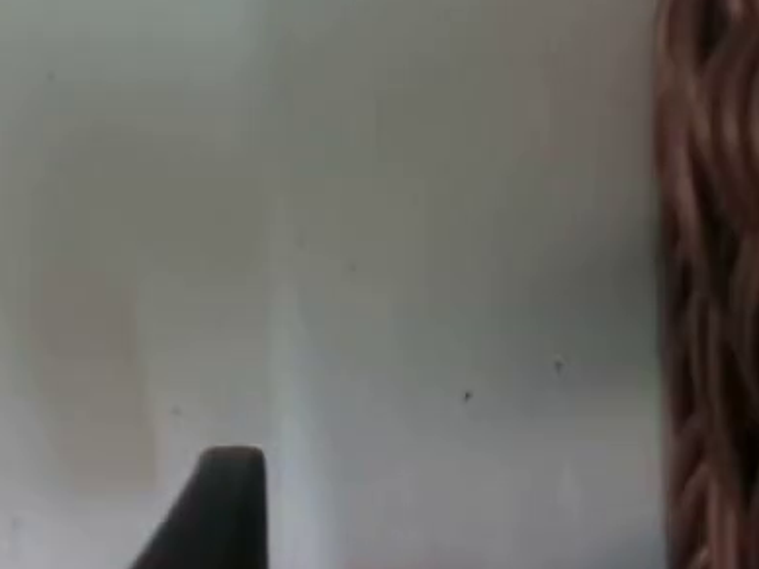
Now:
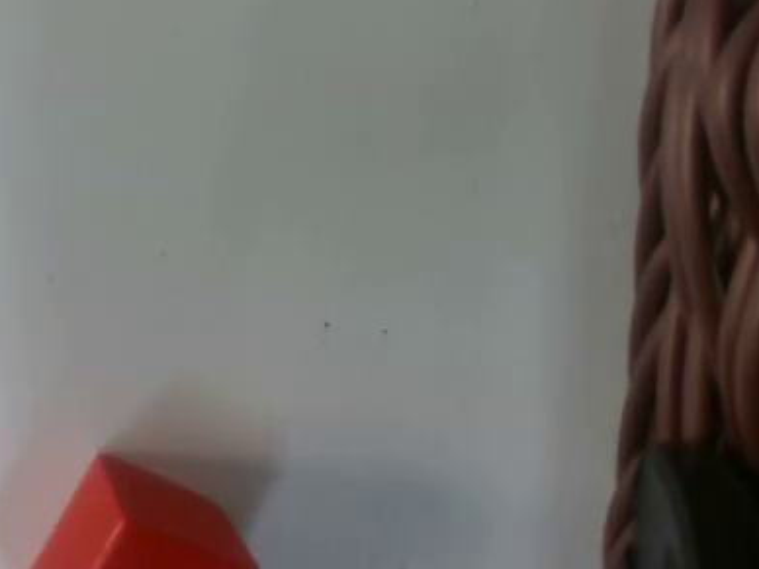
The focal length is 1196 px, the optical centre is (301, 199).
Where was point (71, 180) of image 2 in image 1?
out of view
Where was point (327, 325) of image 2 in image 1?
[484, 405]
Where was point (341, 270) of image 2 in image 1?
[473, 320]
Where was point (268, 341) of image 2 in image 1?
[405, 467]
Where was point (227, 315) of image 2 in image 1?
[328, 460]
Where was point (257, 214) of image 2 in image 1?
[310, 297]
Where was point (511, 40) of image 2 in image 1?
out of view
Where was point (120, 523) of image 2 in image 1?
out of view
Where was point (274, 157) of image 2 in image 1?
[301, 202]
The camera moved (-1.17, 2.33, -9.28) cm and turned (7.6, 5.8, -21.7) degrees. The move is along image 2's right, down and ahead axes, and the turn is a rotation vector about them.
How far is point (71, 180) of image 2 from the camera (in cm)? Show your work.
Match in image 1: out of view, so can't triangulate
Estimated depth ≈ 21.4 cm
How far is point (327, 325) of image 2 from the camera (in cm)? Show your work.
Match in image 1: (484, 405)
Lens distortion: small
Corrected for the turn = (484, 405) rotated by (-7.6, -5.8, 21.7) degrees = (247, 600)
Shift in y = 600 - 325 = 275 px
Pixels from centre = 600 - 199 = 401 px
Depth = (focal length * move down - pixels from centre * move ahead) / shift = (1196 * 2.33 - 401 * (-9.28)) / 275 = (2786.68 - (-3721.28)) / 275 = 6507.96 / 275 = 23.7 cm
